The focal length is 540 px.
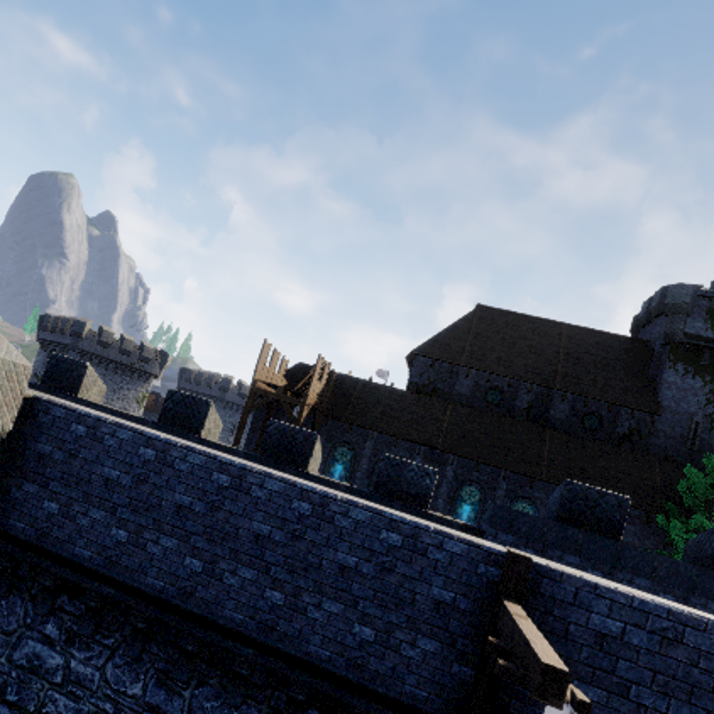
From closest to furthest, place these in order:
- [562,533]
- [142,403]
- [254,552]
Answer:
[254,552] → [562,533] → [142,403]

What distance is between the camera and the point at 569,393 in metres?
36.1

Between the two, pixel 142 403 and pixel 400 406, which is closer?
pixel 400 406

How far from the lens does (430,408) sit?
35170mm

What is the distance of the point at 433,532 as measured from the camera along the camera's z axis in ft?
27.8

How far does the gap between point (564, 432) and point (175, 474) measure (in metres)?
30.1

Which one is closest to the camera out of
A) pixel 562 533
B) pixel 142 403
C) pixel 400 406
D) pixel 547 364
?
pixel 562 533

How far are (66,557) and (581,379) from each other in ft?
111

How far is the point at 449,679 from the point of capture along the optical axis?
26.1 ft

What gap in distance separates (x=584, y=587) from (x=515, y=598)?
3.35 ft

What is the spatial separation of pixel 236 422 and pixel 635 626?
6559 centimetres

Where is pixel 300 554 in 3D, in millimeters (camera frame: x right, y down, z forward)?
(-954, 3240, 8606)

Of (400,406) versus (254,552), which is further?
(400,406)

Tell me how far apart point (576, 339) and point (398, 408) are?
13.8m

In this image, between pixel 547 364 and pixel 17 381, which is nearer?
pixel 17 381

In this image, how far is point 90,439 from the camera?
375 inches

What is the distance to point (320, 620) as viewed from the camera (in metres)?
8.33

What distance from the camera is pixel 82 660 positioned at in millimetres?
9084

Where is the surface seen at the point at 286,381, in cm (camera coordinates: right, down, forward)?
(-464, 168, 3428)

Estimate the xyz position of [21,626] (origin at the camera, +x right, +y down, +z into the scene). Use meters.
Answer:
(-6.37, 5.13, 9.35)

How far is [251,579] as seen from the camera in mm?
8599

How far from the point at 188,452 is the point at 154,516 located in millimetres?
1266

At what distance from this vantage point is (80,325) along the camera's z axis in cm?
5281
